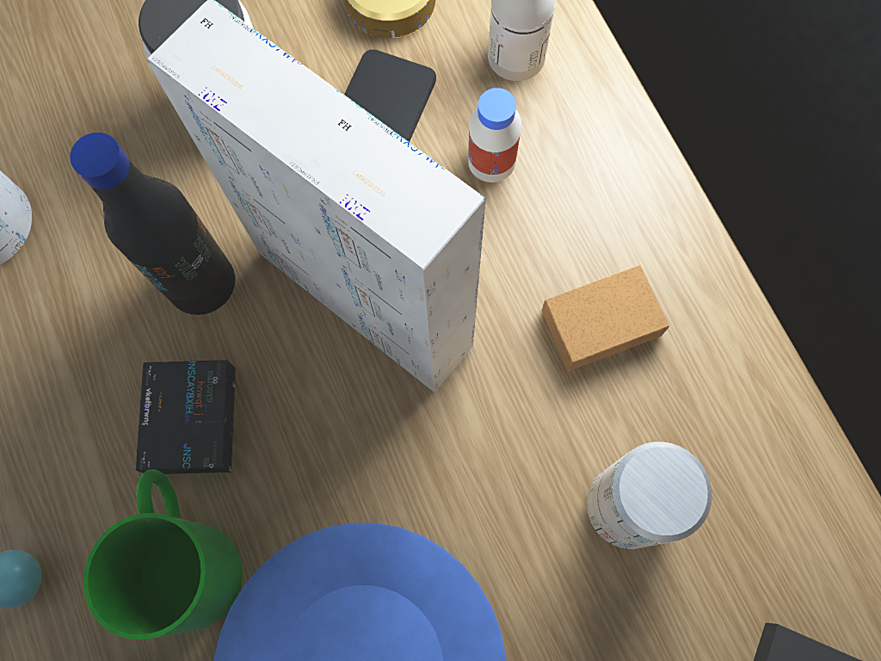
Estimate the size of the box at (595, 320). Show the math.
Physical span ≈ 9.0 cm
Endpoints: (552, 337), (656, 298)
Apparent span = √((656 - 552)² + (337 - 298)²) = 111 px
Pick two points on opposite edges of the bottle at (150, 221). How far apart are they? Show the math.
Physical span ≈ 5.8 cm
Endpoints: (121, 252), (180, 192)
Apparent span = √((180 - 121)² + (252 - 192)²) = 84 px
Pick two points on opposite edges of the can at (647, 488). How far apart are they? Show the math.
Physical span ≈ 6.4 cm
Endpoints: (639, 446), (658, 544)
Apparent span = √((658 - 639)² + (544 - 446)²) = 100 px
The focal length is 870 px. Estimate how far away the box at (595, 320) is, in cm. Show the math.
Distance from the camera = focal length · physical span / apparent span = 870 · 9.0 / 111 = 70.5 cm
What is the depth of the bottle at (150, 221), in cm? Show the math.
Distance from the camera = focal length · physical span / apparent span = 870 · 5.8 / 84 = 60.1 cm
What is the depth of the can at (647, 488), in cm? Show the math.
Distance from the camera = focal length · physical span / apparent span = 870 · 6.4 / 100 = 55.7 cm
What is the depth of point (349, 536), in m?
0.672
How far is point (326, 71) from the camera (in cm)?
80.5
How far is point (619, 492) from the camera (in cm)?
57.5
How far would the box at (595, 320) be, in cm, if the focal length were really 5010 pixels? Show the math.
Distance from the camera = focal length · physical span / apparent span = 5010 · 9.0 / 111 = 406.2 cm
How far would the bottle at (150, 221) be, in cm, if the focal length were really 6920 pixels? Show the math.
Distance from the camera = focal length · physical span / apparent span = 6920 · 5.8 / 84 = 477.8 cm
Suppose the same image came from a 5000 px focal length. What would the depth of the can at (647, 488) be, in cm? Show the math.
Distance from the camera = focal length · physical span / apparent span = 5000 · 6.4 / 100 = 320.0 cm
